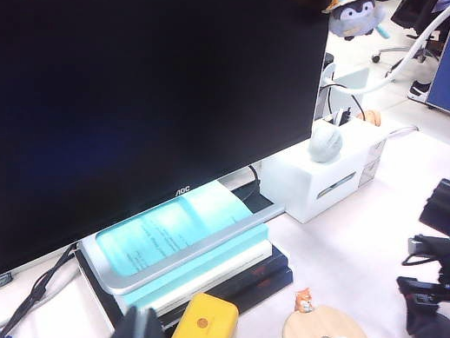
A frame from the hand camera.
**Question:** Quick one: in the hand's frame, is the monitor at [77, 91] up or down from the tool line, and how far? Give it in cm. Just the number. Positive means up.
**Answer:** -6.1

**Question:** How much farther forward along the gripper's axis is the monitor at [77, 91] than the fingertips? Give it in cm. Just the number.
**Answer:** 32.5

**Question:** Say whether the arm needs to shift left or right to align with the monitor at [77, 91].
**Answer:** left

